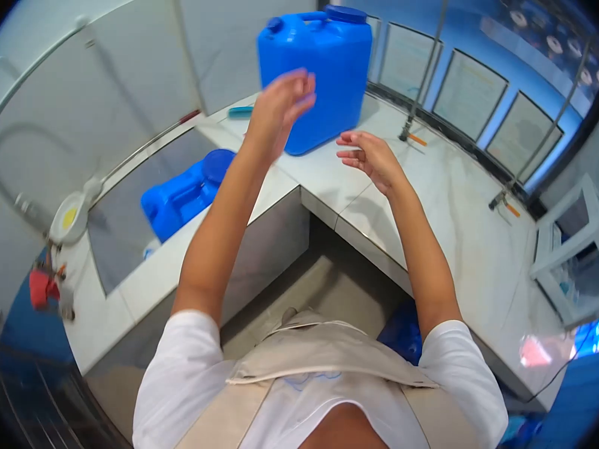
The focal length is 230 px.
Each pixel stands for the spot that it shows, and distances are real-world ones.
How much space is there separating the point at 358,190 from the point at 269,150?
40.8 cm

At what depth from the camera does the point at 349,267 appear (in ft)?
4.60

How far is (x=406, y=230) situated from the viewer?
0.34 metres

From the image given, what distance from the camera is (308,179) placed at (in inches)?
25.70

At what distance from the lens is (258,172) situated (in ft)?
0.92

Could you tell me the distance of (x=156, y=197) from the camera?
527mm

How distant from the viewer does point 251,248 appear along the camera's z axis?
2.292ft

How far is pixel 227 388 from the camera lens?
0.17m

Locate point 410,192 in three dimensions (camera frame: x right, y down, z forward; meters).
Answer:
(0.172, -0.049, 0.325)

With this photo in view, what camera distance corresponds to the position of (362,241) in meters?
0.59

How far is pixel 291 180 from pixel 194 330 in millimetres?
504

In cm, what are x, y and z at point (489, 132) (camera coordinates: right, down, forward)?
(71.5, -35.0, 59.6)

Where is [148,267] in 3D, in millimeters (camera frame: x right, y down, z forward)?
(-421, 119, 535)

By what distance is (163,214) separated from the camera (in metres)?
0.53
